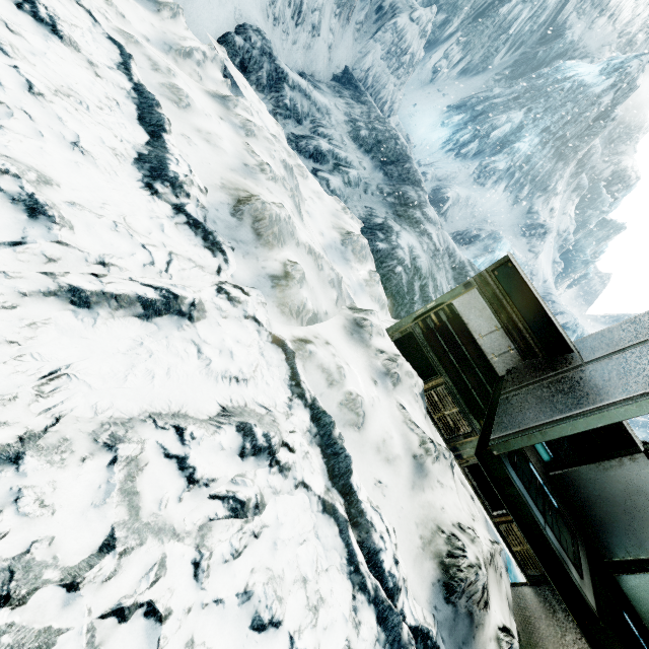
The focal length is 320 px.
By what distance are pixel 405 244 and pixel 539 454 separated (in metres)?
8.59

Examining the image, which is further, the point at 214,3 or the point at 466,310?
the point at 214,3

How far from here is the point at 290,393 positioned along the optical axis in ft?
15.9

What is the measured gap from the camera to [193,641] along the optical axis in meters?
2.24

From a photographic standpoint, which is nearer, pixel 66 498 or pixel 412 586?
pixel 66 498

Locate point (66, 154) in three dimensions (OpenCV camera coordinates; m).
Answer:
(-2.99, -1.97, 3.76)

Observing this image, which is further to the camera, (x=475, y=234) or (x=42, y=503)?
(x=475, y=234)

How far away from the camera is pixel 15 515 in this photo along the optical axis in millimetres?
1807

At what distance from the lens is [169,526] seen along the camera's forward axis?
2.51m

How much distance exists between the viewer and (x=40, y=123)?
3.66 m

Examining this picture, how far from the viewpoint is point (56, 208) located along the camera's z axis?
310cm

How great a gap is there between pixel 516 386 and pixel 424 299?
7.33 metres

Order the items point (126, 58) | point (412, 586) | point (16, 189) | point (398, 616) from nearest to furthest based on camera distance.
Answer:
point (16, 189) < point (398, 616) < point (412, 586) < point (126, 58)

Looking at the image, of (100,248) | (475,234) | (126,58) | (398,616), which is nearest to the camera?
(100,248)

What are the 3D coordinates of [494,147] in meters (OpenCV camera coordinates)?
(14.39, -15.00, 27.50)

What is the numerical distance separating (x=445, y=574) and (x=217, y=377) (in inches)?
186

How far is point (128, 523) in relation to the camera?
2242mm

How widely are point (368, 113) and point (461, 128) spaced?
1648 cm

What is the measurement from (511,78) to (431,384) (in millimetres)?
35936

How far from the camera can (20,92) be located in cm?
358

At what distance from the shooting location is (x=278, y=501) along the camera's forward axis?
11.5 feet

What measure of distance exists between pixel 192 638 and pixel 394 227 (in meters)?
12.8

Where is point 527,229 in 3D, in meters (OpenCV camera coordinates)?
(17.61, -8.21, 28.11)
